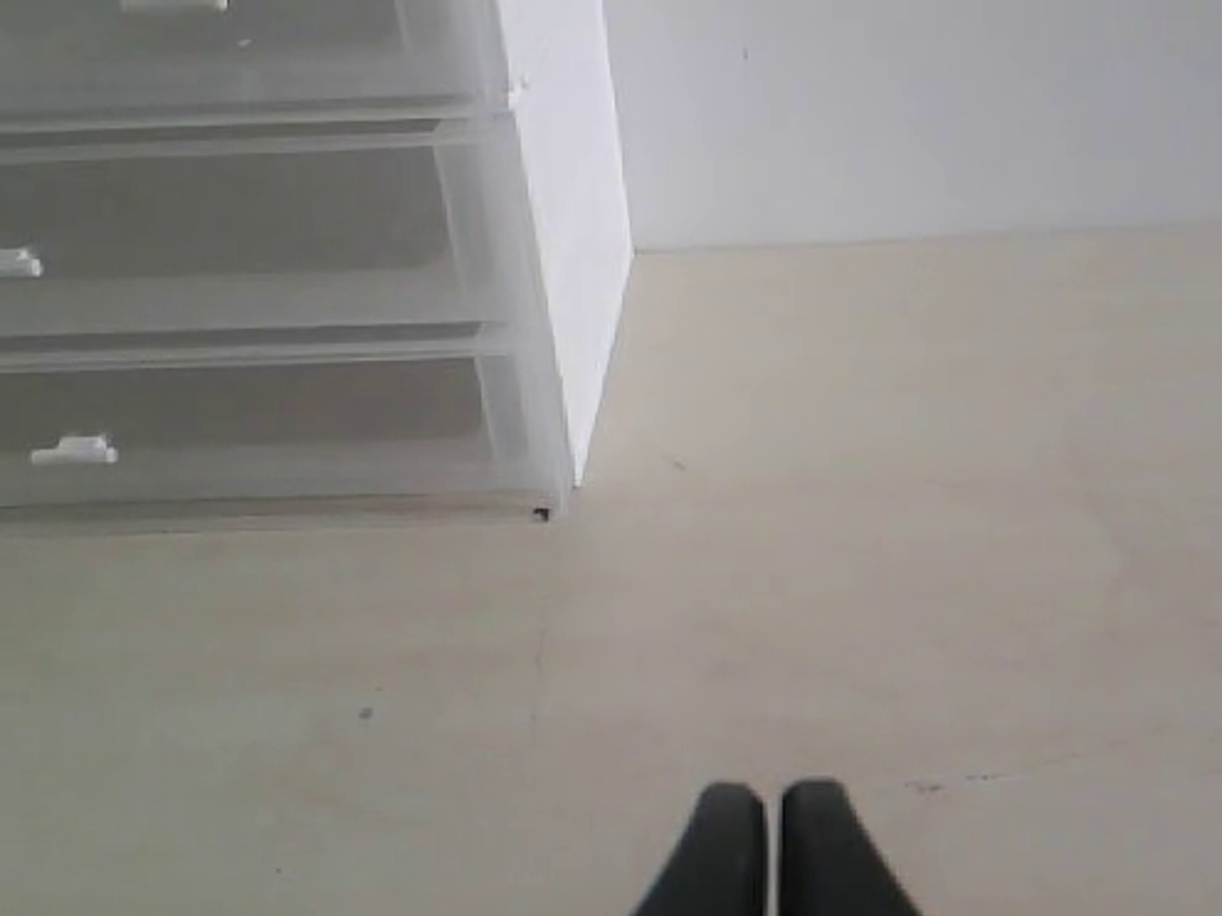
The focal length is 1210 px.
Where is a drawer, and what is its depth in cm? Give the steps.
Pixel: (260, 233)
Endpoints: (260, 136), (266, 326)
Size in the image = √((266 − 260)² + (326 − 136)²) = 190 px
Real size ≈ 6.7 cm
Distance = focal length × real size ÷ size in the image = 1210 × 6.7 ÷ 190 = 42.7 cm
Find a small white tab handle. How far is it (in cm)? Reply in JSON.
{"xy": [80, 450], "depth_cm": 45.0}
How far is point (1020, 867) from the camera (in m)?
0.329
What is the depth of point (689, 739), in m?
0.372
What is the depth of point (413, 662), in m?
0.406
